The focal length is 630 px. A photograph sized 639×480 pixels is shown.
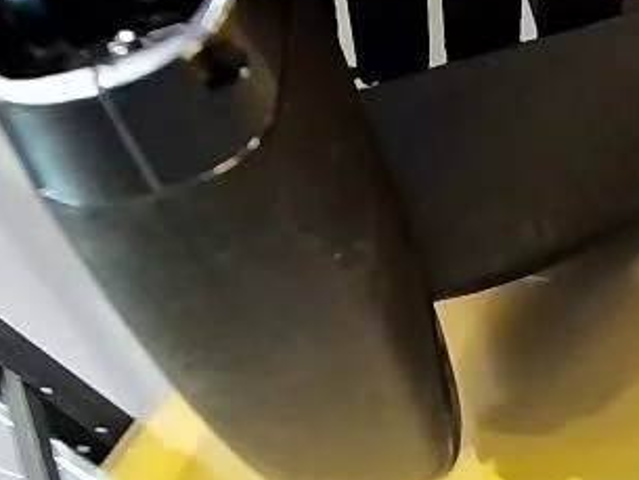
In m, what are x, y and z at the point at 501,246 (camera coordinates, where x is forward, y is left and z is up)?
(0.082, -0.025, -0.001)

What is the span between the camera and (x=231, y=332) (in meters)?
0.069

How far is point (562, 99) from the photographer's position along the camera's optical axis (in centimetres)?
7.9

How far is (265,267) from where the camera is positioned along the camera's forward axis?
6.4 cm

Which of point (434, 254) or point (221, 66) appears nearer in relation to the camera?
point (221, 66)

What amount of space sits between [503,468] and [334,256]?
6.5 centimetres

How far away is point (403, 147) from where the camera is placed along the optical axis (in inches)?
3.05

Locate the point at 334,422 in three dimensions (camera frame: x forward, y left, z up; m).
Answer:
(0.079, -0.002, -0.022)

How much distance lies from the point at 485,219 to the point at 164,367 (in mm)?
43

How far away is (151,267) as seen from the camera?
0.065m

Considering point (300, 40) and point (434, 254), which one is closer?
point (300, 40)

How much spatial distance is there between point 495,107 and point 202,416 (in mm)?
54

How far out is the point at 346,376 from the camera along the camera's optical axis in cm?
7.4

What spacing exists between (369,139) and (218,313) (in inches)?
0.93

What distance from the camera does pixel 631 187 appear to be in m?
0.082

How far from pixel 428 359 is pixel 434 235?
16 millimetres

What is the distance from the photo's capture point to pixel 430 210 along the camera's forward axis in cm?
8.0

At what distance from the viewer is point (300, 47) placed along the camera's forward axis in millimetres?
58

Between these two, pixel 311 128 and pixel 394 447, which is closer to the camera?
pixel 311 128

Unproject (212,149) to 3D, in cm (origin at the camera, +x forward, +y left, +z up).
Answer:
(5.6, 0.9, 0.8)

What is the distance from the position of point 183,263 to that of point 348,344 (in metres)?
0.020
